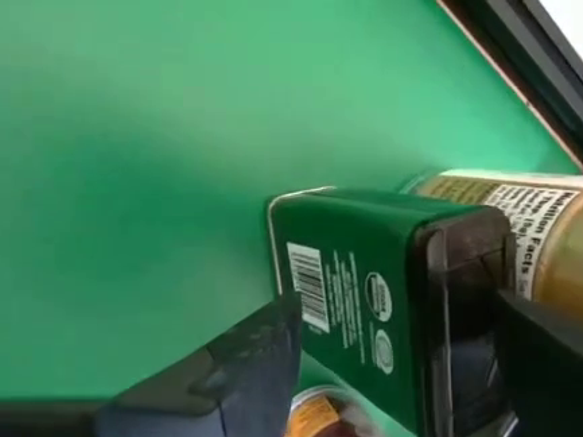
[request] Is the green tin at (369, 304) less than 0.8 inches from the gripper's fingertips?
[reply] yes
